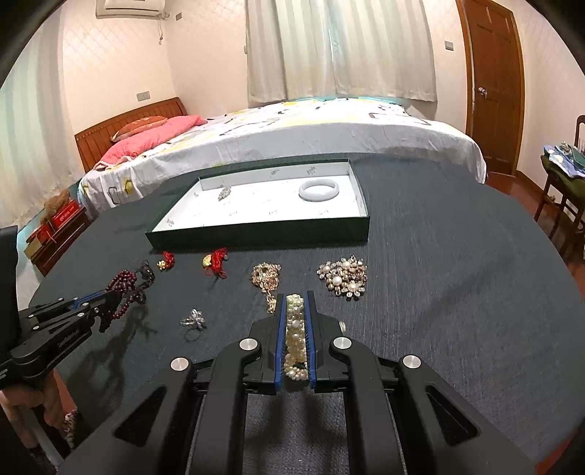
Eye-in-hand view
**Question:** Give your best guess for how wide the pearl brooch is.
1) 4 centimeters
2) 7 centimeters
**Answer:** 1)

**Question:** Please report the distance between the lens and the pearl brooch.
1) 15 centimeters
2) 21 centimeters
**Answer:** 2)

